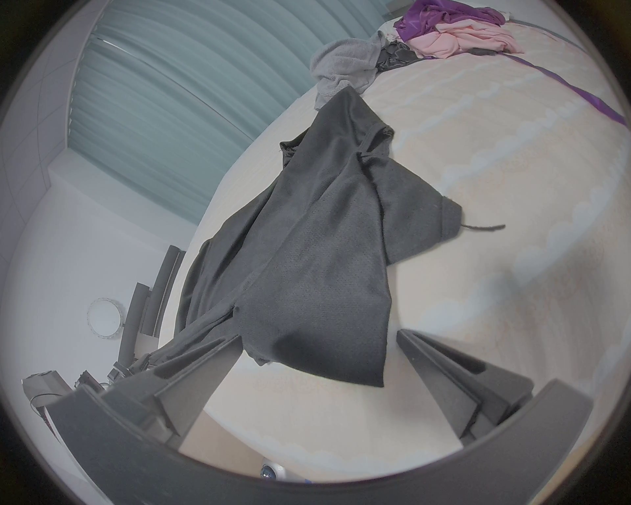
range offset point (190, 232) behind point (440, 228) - 2.078 meters
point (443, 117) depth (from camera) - 0.115 meters
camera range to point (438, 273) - 0.081 meters
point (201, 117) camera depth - 1.089 meters
